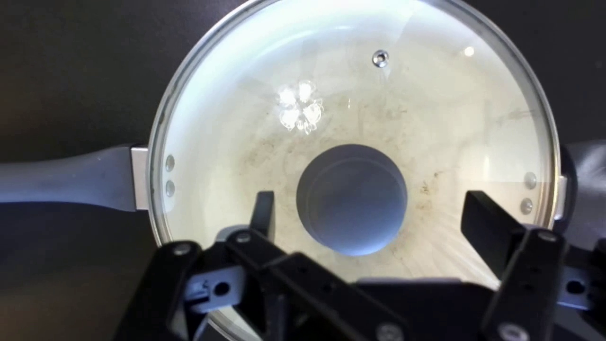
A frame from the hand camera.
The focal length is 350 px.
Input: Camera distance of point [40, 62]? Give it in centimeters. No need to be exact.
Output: 30 cm.
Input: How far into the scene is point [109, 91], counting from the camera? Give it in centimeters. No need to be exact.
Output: 30 cm.
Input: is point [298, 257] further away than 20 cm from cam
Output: No.
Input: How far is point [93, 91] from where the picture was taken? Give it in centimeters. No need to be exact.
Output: 30 cm.
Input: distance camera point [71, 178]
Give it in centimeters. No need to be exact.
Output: 24 cm.
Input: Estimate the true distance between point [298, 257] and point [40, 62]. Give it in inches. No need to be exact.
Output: 13 in.
